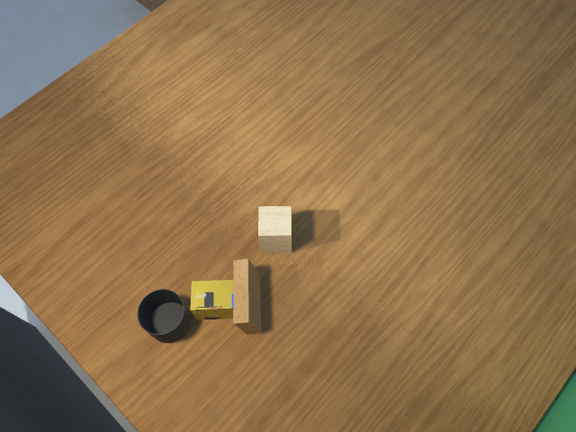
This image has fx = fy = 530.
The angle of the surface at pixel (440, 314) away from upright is 90°.
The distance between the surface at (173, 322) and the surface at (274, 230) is 0.228 metres.
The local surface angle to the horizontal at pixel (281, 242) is 90°.
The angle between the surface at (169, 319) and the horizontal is 0°.
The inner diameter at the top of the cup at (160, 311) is 0.071 metres.
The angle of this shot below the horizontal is 64°.
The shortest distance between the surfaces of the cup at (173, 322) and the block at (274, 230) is 0.157 metres.
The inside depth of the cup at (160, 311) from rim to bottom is 0.063 metres.
